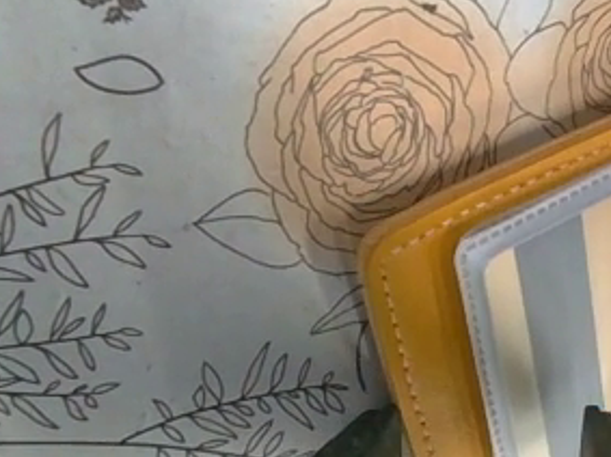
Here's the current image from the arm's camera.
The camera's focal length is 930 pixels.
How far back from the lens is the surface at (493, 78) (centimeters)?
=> 13.4 cm
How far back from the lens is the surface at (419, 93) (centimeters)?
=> 13.1 cm
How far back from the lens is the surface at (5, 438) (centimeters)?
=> 12.6 cm
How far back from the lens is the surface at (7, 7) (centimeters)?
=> 10.9 cm
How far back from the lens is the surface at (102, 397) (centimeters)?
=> 12.9 cm
